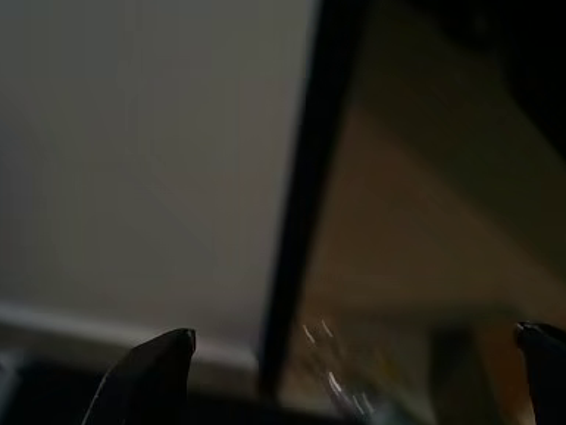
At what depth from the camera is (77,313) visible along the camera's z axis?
64.6cm

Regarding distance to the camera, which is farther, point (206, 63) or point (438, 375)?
point (438, 375)

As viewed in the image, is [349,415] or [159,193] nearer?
[159,193]

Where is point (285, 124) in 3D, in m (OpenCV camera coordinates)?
(0.002, -0.060, 0.407)

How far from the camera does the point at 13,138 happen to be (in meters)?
0.460

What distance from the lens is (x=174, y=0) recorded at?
0.352m

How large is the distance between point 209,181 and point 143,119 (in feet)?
0.225

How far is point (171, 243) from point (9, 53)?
7.78 inches

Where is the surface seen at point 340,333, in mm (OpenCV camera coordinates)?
(75, 158, 774)

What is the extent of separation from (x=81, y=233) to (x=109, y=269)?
5.5 centimetres

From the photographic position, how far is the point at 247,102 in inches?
15.67

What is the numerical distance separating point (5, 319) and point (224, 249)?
305mm

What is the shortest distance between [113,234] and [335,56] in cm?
25.8

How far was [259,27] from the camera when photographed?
356mm

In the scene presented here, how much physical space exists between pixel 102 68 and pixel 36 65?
0.046 meters

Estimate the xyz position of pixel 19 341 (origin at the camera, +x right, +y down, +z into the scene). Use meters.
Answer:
(-0.304, 0.150, 0.690)

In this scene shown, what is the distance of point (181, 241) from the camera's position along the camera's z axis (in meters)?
0.519

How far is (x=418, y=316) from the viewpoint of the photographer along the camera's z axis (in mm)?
803

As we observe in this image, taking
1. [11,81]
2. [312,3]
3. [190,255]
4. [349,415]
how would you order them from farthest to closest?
[349,415] > [190,255] > [11,81] > [312,3]

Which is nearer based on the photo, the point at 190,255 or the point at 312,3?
the point at 312,3

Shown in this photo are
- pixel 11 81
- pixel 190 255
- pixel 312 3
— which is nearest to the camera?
pixel 312 3

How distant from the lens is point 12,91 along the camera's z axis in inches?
16.75

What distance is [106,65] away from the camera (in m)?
0.395
